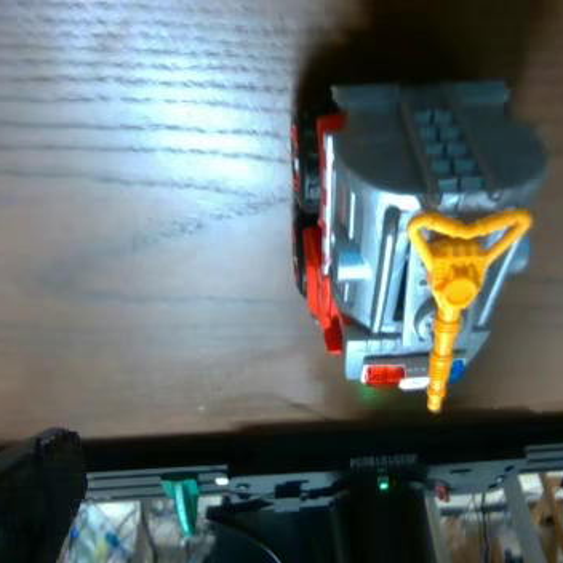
From the wrist camera's point of view, how high or low is the truck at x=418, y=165 relative to the gripper's aim? A rough figure will do. Don't use digits.
Up five centimetres.
How big is the sideways gap from the hand to the truck, and which way? A rough figure will do. Don't use digits.
Right two centimetres.
How far must the jaws travel forward to reach the level of the truck? A rough figure will do. Don't use digits.
Four centimetres.
